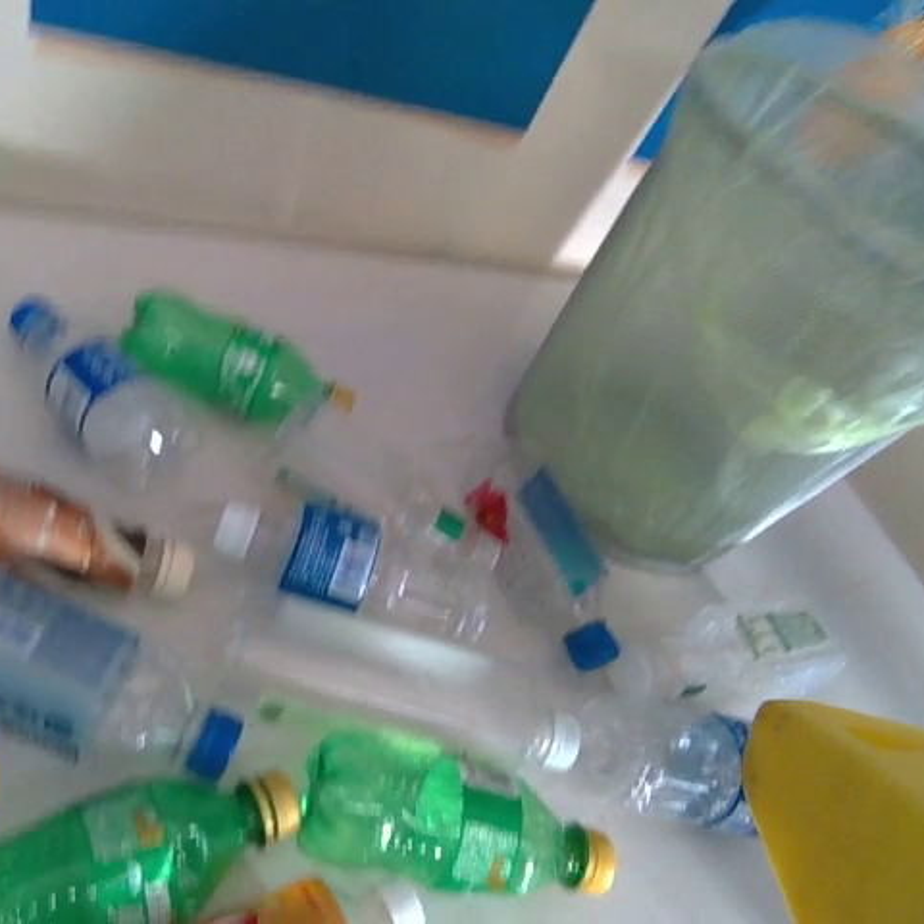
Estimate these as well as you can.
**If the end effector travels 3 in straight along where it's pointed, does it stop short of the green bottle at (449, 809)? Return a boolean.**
true

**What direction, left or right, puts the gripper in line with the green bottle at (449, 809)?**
right

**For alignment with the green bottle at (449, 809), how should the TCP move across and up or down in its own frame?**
right: 1.6 in and down: 8.8 in

